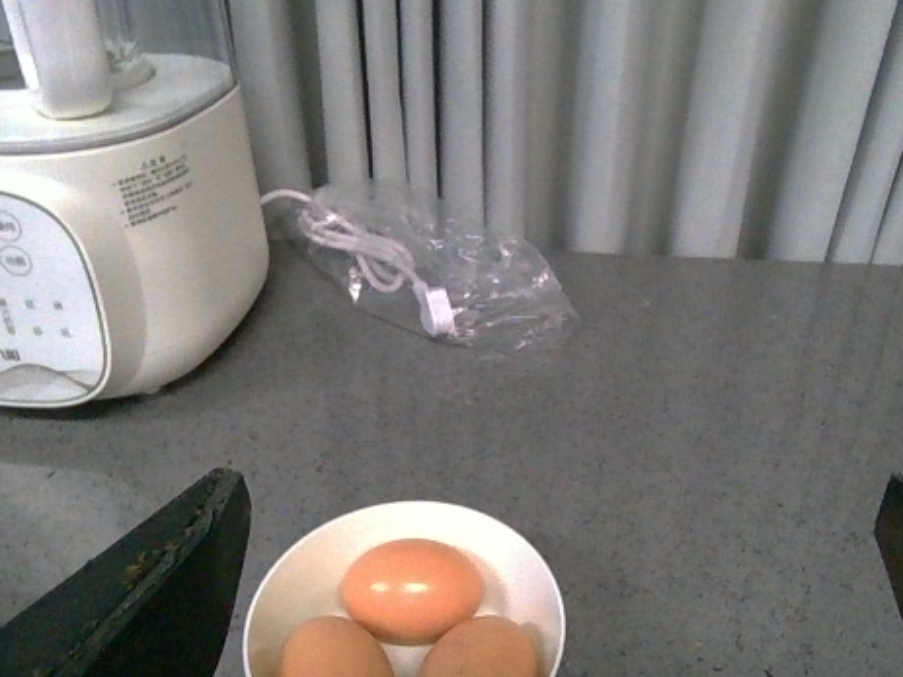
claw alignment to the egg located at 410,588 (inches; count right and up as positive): (-1.5, -6.9)
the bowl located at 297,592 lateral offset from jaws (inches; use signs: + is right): -3.3
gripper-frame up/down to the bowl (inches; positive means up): -7.0
